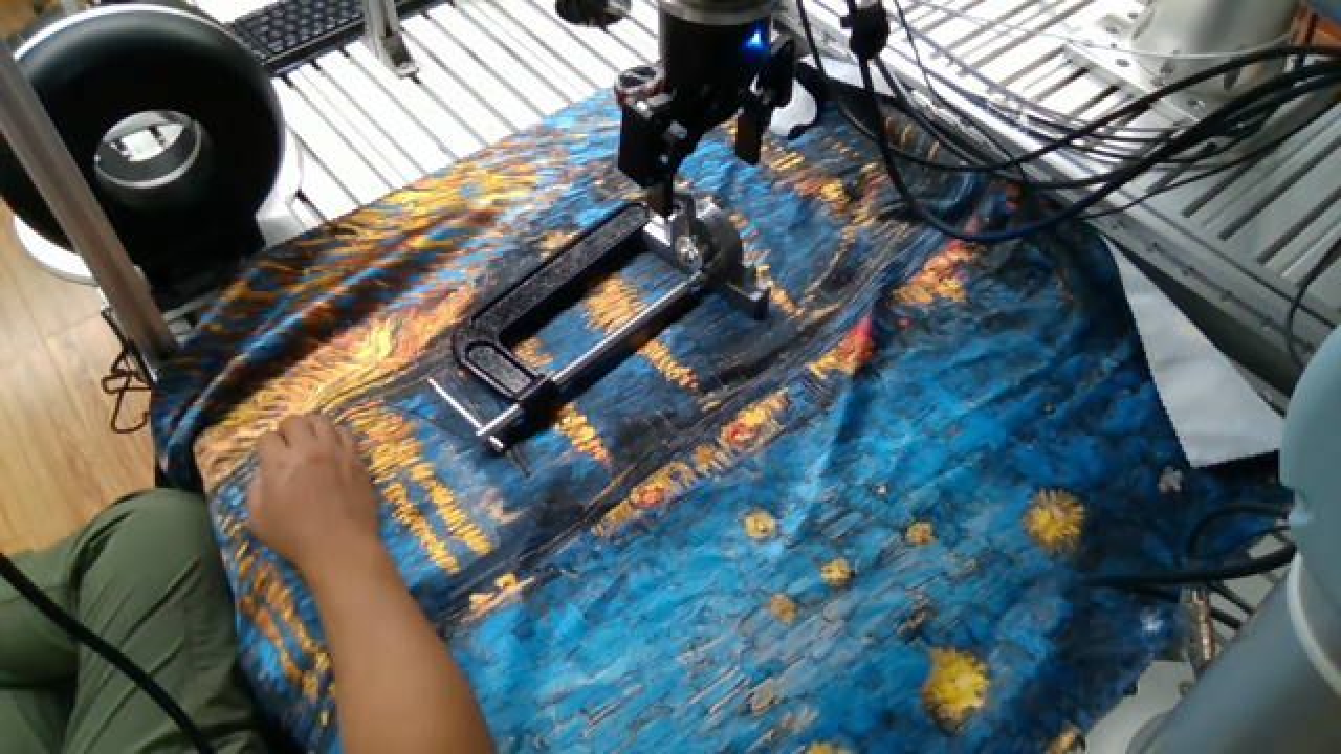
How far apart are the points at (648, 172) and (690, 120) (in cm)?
4.6
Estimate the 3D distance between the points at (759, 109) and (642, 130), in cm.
10.7
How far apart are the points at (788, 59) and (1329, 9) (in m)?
0.390
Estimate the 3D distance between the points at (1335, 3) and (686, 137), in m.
0.396
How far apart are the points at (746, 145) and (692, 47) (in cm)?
14.5
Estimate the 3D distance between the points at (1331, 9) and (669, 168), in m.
0.411
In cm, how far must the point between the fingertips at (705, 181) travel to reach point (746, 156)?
4.3
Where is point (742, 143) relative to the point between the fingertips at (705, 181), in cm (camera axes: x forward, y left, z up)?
1.0, -3.0, 3.2
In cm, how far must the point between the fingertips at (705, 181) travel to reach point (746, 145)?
4.5
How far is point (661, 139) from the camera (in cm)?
69.4
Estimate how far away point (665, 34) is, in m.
0.633
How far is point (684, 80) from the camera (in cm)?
64.6
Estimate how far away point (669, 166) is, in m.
0.687
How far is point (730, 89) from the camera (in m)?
0.680
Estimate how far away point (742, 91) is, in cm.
67.8
